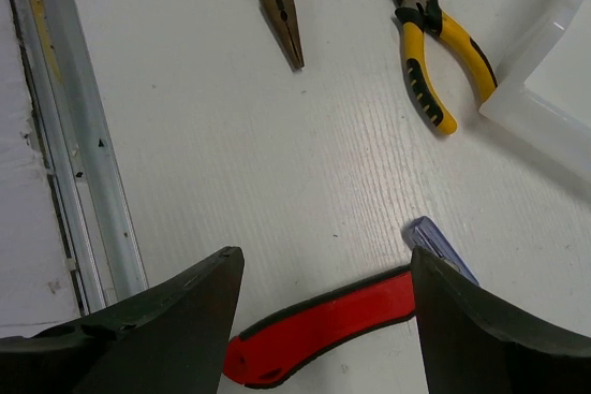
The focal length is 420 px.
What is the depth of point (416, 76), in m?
0.288
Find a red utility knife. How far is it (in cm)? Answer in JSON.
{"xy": [265, 354], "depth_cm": 25.4}
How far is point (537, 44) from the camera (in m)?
0.245
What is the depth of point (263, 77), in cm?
29.3
